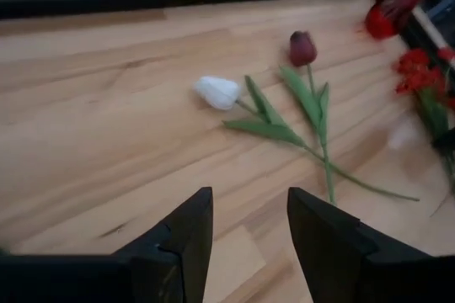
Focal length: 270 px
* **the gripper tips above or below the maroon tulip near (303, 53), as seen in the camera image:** Below.
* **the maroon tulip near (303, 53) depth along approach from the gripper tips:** 29.0 centimeters.
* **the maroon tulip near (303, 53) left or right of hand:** Right.
